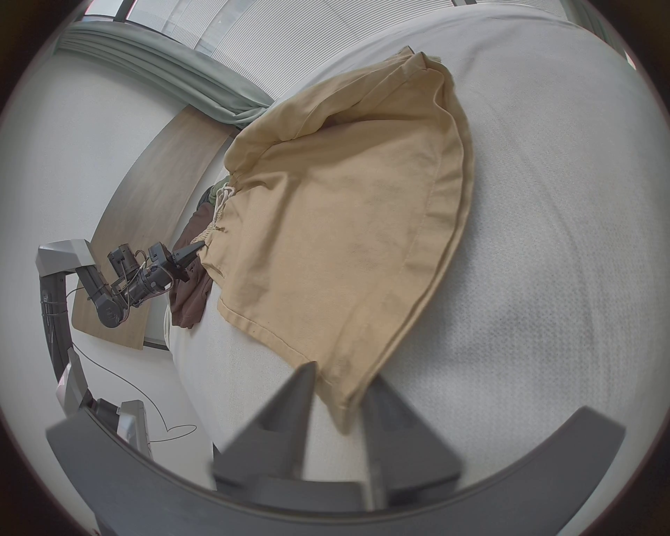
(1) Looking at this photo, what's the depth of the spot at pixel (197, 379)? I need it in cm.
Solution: In camera coordinates, the spot at pixel (197, 379) has a depth of 22.7 centimetres.
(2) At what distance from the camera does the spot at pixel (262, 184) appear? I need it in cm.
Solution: In this image, the depth of the spot at pixel (262, 184) is roughly 24.2 centimetres.
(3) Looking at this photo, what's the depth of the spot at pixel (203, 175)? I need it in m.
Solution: The spot at pixel (203, 175) sits 0.878 metres from the camera.
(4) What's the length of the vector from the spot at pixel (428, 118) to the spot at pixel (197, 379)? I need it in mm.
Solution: The segment joining the spot at pixel (428, 118) and the spot at pixel (197, 379) has a length of 443 millimetres.
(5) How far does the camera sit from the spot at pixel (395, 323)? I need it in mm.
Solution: The camera sees the spot at pixel (395, 323) at a depth of 78 millimetres.
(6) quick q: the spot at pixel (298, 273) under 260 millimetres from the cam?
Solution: yes
